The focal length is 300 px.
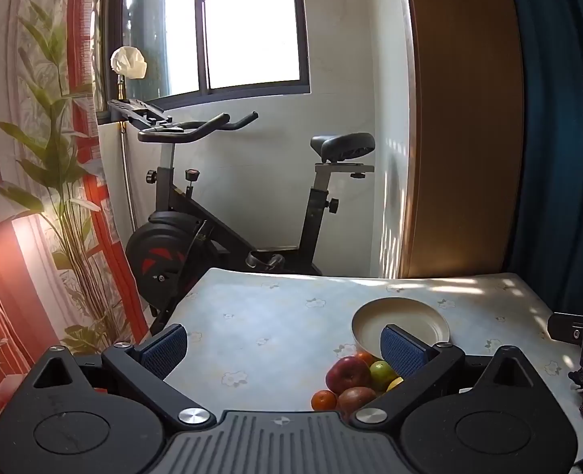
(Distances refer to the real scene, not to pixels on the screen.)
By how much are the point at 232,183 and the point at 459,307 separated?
1077mm

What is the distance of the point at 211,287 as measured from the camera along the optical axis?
0.749 meters

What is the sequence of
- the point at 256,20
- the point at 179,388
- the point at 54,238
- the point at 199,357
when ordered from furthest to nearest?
the point at 256,20 → the point at 54,238 → the point at 199,357 → the point at 179,388

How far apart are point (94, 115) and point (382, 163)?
101.0 cm

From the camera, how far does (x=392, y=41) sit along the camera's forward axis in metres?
0.731

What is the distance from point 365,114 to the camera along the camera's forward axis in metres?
1.170

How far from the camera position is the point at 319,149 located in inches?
37.53

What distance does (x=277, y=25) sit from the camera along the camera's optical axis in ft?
3.798

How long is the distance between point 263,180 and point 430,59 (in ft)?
3.013

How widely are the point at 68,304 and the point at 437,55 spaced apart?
1.092 metres

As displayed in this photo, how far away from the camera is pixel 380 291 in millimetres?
691

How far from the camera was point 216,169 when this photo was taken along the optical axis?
1.329 metres

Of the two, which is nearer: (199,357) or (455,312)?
(199,357)

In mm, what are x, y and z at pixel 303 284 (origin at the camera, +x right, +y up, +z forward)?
(30, -118, 739)

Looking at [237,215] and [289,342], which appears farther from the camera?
[237,215]

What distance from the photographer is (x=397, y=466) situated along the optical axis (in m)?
0.041

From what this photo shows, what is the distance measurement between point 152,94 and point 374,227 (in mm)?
1299

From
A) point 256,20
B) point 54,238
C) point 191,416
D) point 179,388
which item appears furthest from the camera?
point 256,20

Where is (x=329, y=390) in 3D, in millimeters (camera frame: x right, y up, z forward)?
(58, -228, 406)

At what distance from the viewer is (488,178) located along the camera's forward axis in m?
0.636

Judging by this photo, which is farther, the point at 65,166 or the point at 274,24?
the point at 274,24

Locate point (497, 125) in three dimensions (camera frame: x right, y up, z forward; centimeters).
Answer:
(50.7, 28.2, 57.7)

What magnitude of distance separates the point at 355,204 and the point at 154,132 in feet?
2.962
